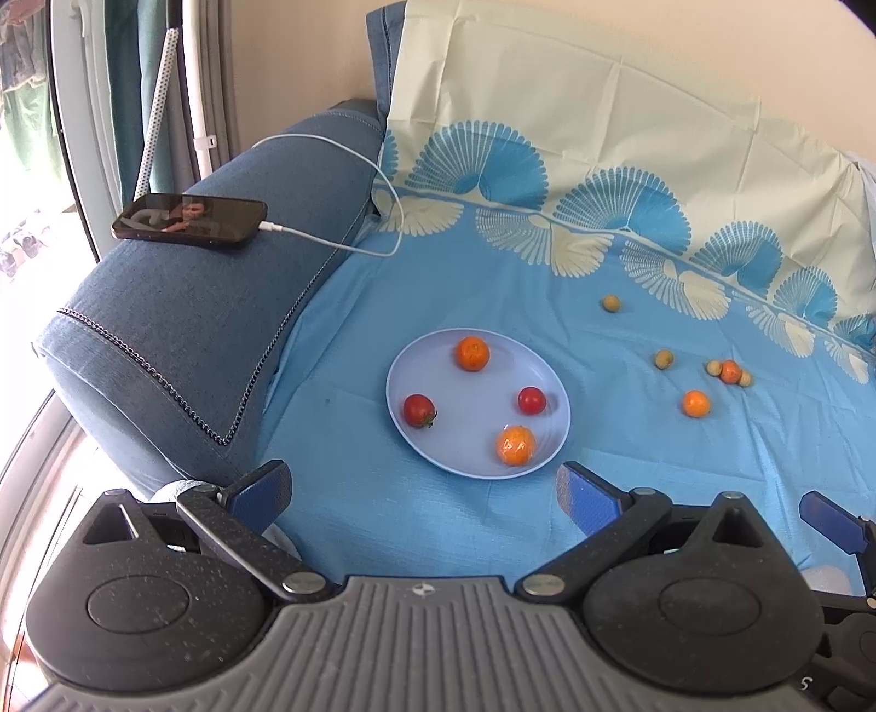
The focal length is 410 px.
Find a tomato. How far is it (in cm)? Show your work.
Pixel: (418, 411)
Edge pixels: (419, 394), (419, 428)
Span in the image = 428 − 394 = 34 px
Physical span ≈ 3.2 cm
Distance from the camera = focal length × physical span ÷ span in the image = 410 × 3.2 ÷ 34 = 38.6 cm
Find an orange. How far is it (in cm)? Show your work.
Pixel: (472, 352)
Edge pixels: (472, 336), (472, 371)
Span in the image = 371 − 336 = 35 px
Physical span ≈ 3.9 cm
Distance from the camera = focal length × physical span ÷ span in the image = 410 × 3.9 ÷ 35 = 45.7 cm
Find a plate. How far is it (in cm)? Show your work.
Pixel: (476, 406)
Edge pixels: (387, 403), (569, 403)
Span in the image = 569 − 387 = 182 px
Physical span ≈ 19.4 cm
Distance from the camera = focal length × physical span ÷ span in the image = 410 × 19.4 ÷ 182 = 43.7 cm
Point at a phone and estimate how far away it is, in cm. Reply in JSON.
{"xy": [199, 220], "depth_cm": 32.7}
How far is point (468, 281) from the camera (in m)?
0.576
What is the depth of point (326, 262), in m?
0.525
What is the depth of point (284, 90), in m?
0.790
